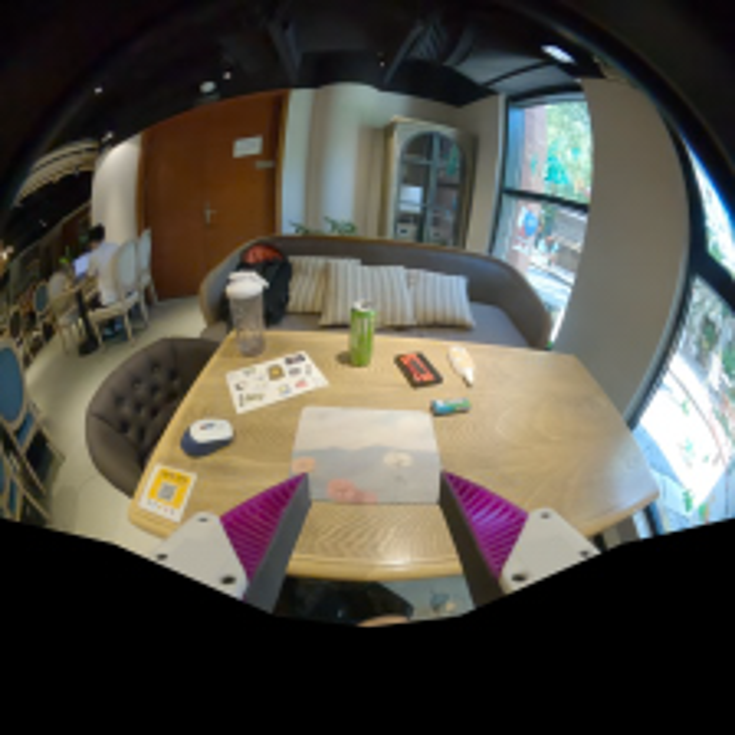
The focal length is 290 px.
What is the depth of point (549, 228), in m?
1.600
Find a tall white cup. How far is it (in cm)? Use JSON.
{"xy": [244, 310], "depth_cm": 63.2}
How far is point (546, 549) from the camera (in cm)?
6.6
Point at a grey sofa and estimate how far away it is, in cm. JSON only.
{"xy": [385, 254], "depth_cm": 163.5}
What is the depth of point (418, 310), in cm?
142.1
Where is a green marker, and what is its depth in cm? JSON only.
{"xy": [451, 405], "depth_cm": 58.3}
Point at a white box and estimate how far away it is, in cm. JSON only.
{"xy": [369, 451], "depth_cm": 49.6}
